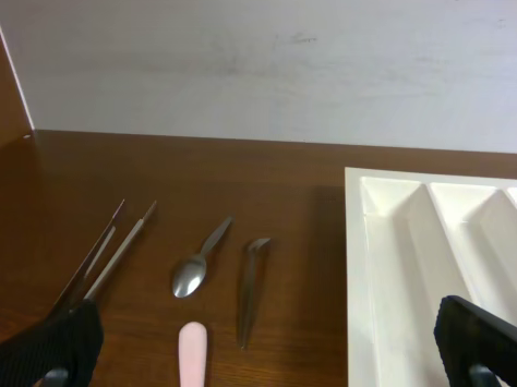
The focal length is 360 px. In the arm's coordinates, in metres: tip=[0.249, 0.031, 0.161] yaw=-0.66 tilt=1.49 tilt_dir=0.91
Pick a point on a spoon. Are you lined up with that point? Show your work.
Spoon: pixel (189, 277)
Where the gripper would land if lowered straight down: below the image
Gap right in the image ≈ -0.076 m
Gap up in the image ≈ 0.180 m
Image right, in the arm's axes = (cos(yaw), sin(yaw)) = (cos(-0.66), sin(-0.66)) = (0.790, -0.613)
Image up, in the arm's axes = (-sin(yaw), cos(yaw)) = (0.613, 0.790)
Move = gap right × image right + gap up × image up = -0.076 × (0.790, -0.613) + 0.180 × (0.613, 0.790) = (0.050, 0.189) m
New position = tip + move = (0.249, 0.031) + (0.050, 0.189) = (0.299, 0.220) m
Distance to move = √(0.050² + 0.189²) = 0.196 m
Lined up (within 0.02 m)? 0.196 ≥ 0.02, so no
